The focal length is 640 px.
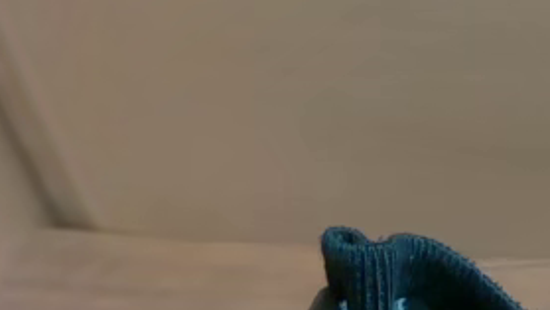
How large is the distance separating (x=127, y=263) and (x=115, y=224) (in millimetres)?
63

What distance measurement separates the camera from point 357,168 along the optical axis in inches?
30.82

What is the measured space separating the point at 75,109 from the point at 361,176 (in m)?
0.350

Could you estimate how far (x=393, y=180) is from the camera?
785mm

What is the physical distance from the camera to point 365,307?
8.6 cm

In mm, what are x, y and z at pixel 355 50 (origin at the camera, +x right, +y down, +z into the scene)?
(84, -108, 656)

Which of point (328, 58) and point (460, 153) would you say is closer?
point (328, 58)

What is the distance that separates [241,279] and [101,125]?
0.267 meters

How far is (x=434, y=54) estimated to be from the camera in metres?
0.639

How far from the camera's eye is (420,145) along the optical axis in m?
0.733

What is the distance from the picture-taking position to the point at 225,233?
0.923 metres

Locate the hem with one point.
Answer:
[379,269]

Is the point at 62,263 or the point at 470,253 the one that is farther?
the point at 62,263

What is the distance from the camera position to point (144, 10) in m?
0.679

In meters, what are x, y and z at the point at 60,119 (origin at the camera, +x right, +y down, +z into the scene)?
(-0.254, -0.045, 0.823)

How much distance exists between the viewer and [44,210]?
38.64 inches

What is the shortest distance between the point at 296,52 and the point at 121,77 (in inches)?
8.26

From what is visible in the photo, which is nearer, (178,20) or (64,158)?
(178,20)
